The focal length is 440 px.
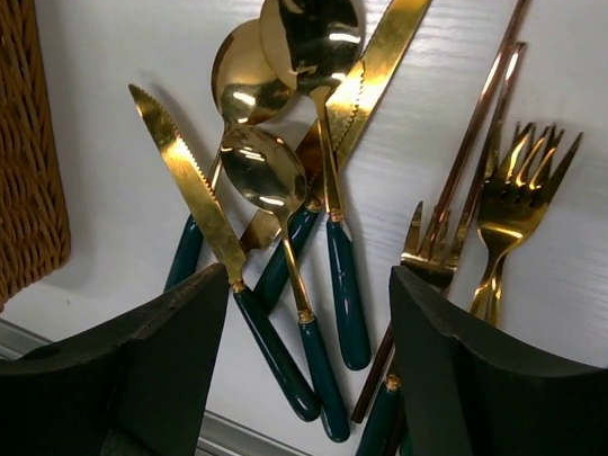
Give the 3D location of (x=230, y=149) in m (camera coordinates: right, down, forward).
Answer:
(-0.031, -0.033, 0.187)

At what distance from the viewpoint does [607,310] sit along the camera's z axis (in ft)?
0.569

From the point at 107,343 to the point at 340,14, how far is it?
14.1cm

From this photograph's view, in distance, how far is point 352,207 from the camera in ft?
0.673

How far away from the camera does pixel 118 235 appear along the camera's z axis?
0.279 meters

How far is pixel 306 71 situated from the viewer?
17.5 cm

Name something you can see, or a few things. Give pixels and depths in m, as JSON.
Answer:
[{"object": "utensils", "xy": [264, 170], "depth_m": 0.181}]

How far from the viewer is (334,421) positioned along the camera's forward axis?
0.247 meters

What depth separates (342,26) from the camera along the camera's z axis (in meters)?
0.167

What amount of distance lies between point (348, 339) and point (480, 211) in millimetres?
91

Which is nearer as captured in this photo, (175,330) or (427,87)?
(175,330)

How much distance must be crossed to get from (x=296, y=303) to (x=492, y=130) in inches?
4.91

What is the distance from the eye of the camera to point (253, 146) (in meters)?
0.180

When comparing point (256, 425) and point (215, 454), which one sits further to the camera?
point (215, 454)

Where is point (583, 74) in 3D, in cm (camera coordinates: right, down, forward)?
(9.9, -5.4, 14.9)

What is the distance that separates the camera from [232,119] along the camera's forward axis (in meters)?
0.200

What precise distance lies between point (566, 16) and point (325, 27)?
0.278 feet

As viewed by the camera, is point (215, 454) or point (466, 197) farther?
point (215, 454)
